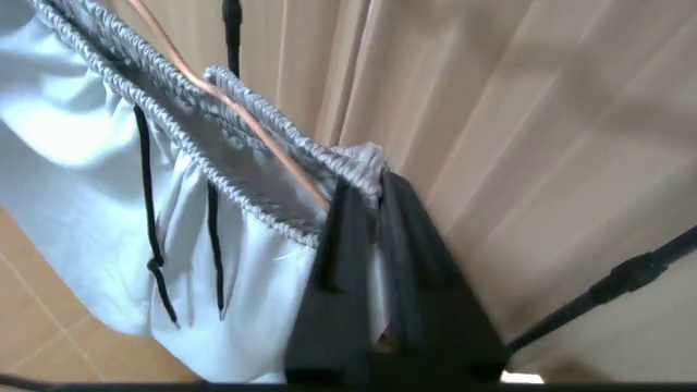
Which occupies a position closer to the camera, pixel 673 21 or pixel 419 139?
pixel 673 21

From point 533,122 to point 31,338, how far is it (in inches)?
53.53

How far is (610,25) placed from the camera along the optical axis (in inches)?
20.79

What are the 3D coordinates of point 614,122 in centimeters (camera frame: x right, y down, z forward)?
(46.3, -12.7, 60.7)

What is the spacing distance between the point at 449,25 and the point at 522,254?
576mm

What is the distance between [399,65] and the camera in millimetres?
747

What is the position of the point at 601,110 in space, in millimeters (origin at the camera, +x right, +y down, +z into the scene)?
(439, -148, 606)

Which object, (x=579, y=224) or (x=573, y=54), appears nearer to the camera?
(x=573, y=54)

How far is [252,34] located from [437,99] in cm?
52.3

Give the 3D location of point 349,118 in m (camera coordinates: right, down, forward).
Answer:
(0.006, -0.201, 0.913)

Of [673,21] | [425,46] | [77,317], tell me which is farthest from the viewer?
[77,317]

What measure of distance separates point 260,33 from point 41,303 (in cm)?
99.3

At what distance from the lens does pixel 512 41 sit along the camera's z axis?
0.609 m

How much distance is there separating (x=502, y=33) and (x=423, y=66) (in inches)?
6.36

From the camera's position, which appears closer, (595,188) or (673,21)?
(673,21)

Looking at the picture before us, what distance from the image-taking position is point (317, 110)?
97.0 cm

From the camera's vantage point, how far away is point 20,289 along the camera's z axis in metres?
1.031

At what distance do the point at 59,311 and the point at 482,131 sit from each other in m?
1.237

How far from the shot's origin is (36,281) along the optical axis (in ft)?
3.446

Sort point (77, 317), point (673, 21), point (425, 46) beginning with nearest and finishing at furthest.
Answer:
point (673, 21)
point (425, 46)
point (77, 317)

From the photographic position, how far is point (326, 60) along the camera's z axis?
2.795 feet

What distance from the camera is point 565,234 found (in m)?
0.795

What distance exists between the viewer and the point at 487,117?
71.5 centimetres
